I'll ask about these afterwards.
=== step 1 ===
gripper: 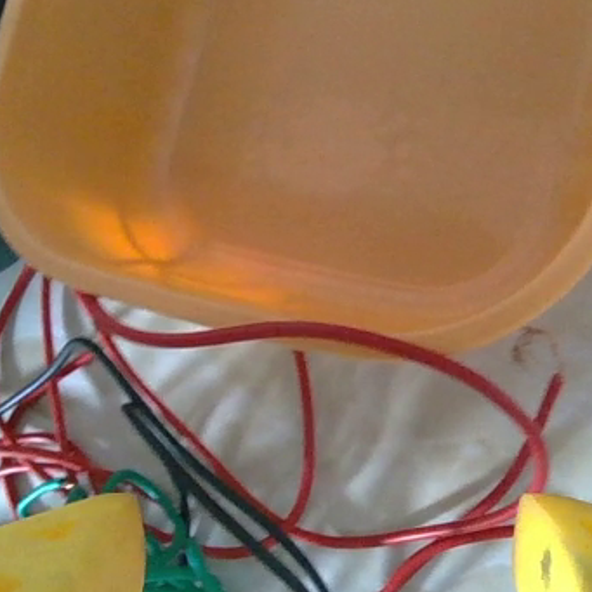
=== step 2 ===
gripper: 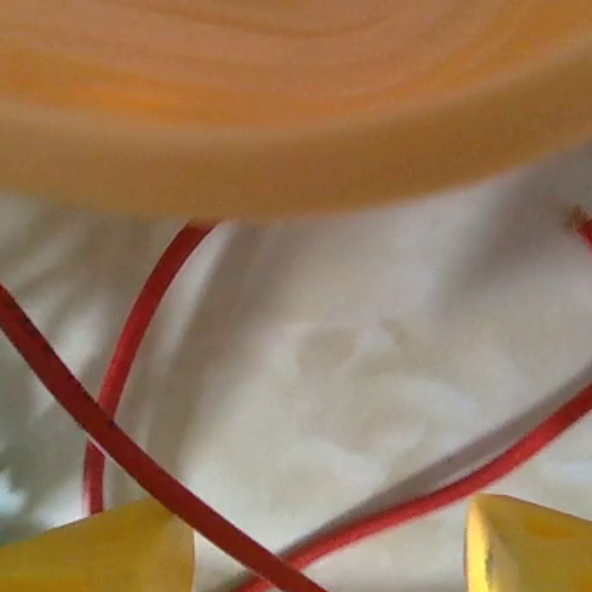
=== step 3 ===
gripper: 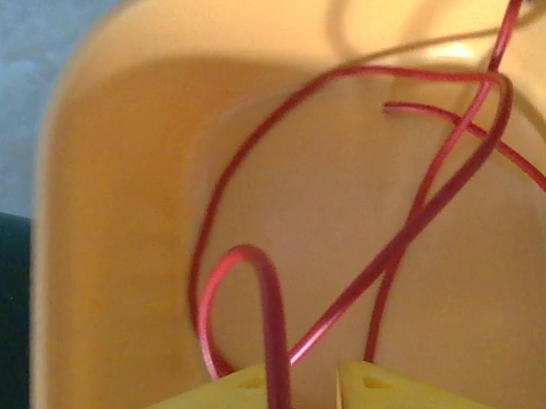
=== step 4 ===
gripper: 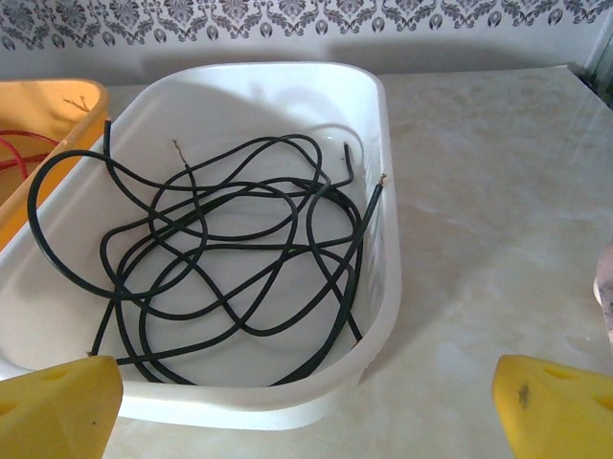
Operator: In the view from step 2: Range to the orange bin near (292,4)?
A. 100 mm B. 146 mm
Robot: A
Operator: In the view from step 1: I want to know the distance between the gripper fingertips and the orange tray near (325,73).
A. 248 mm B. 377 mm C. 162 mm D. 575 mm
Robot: C
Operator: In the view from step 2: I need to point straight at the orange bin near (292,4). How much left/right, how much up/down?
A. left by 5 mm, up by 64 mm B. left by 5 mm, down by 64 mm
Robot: A
